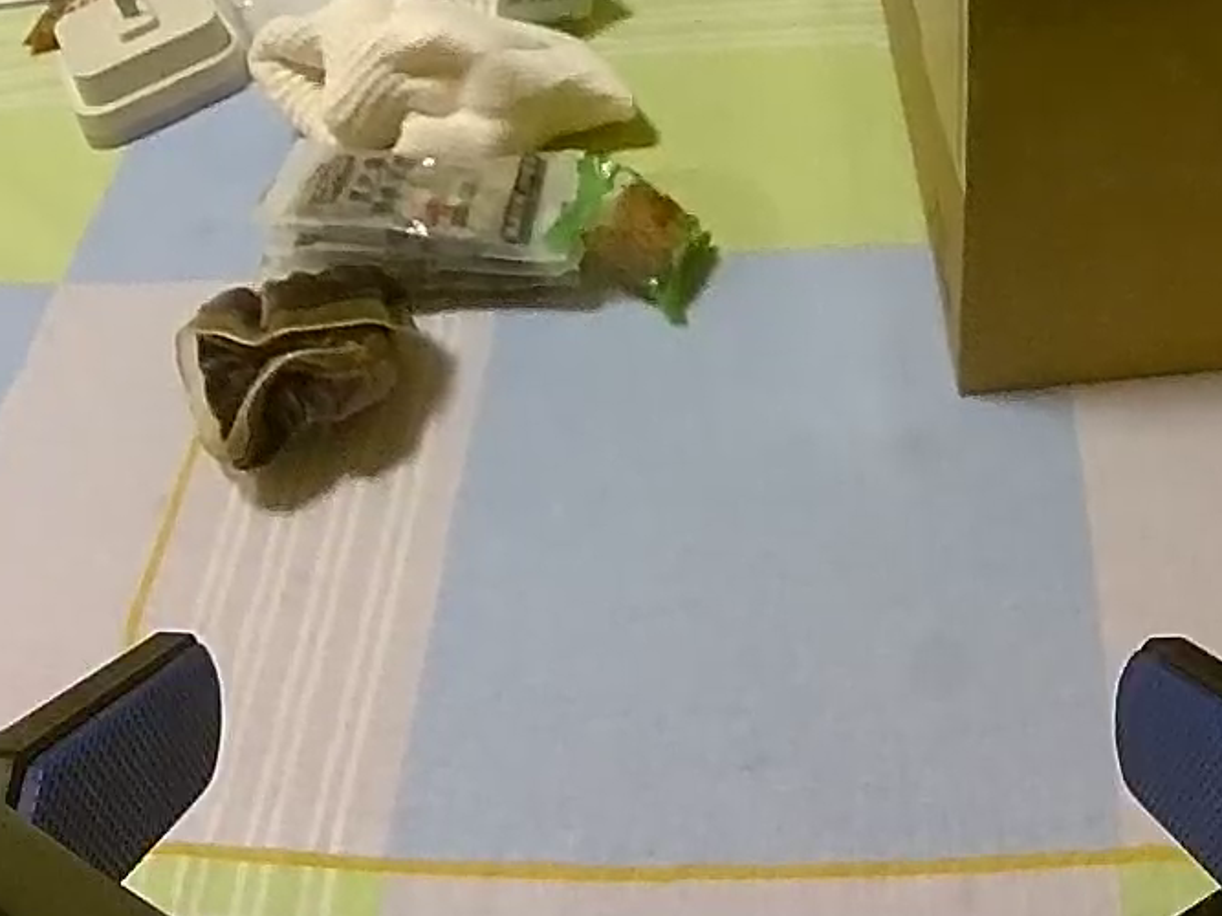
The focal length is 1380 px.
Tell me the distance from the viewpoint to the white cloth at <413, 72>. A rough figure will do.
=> Roughly 39 centimetres
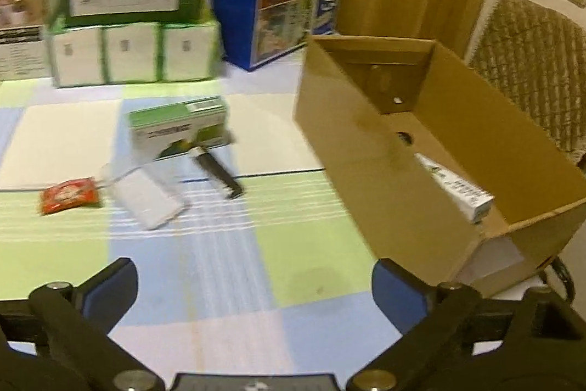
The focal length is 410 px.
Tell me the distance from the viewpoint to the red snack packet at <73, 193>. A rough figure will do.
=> Roughly 41 centimetres
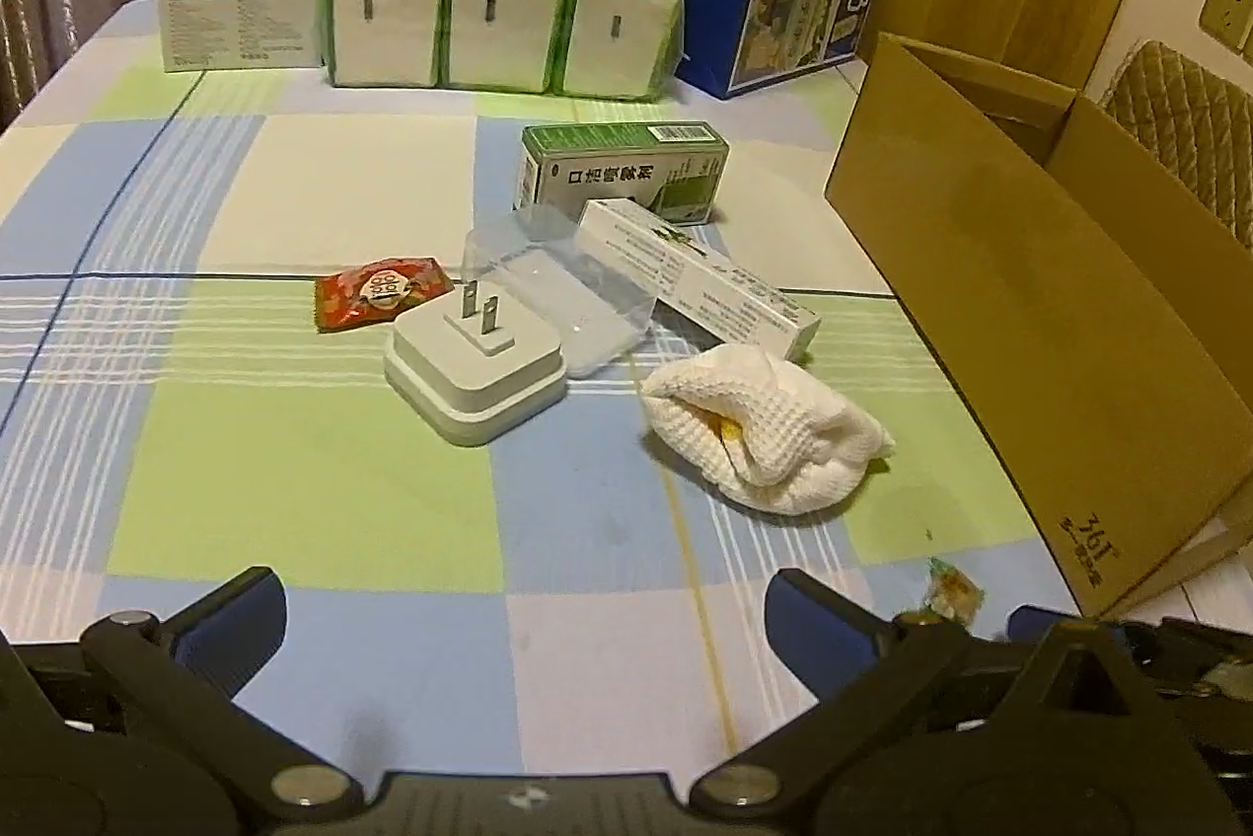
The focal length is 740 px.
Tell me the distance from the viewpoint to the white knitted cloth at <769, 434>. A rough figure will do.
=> Roughly 27 centimetres
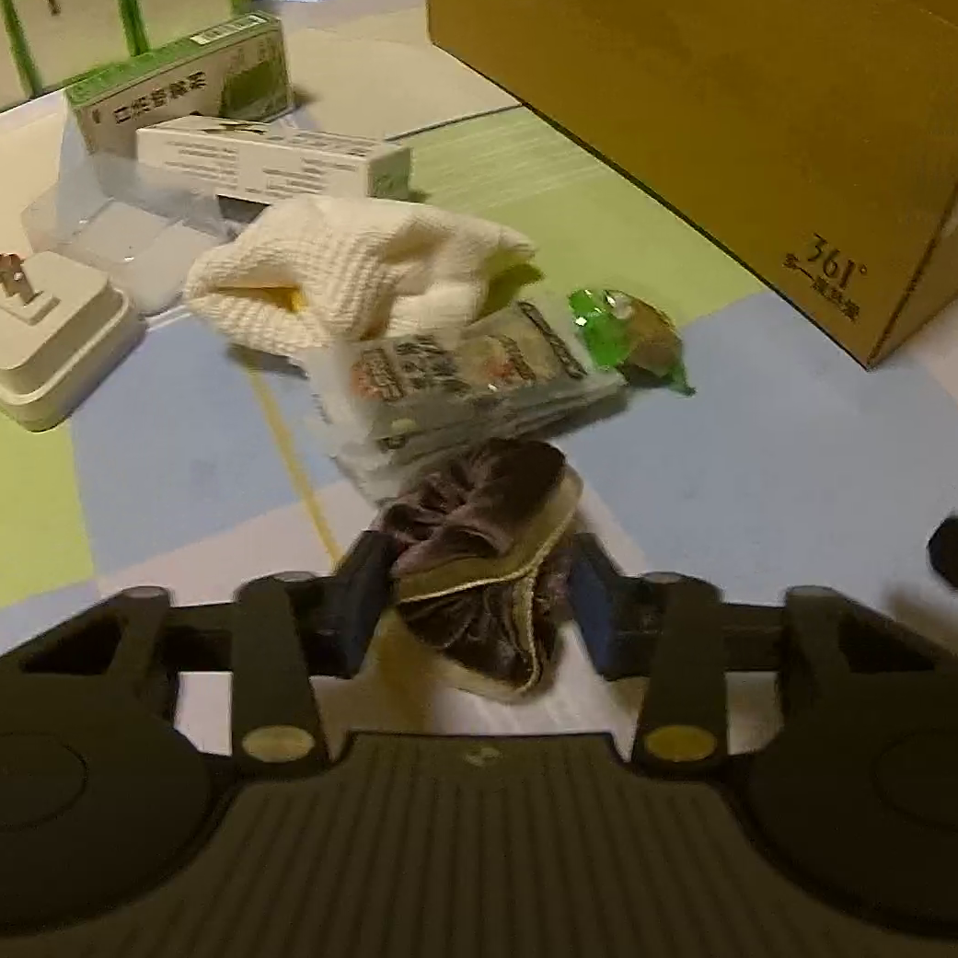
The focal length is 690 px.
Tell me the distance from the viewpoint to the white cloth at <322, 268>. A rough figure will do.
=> Roughly 20 centimetres
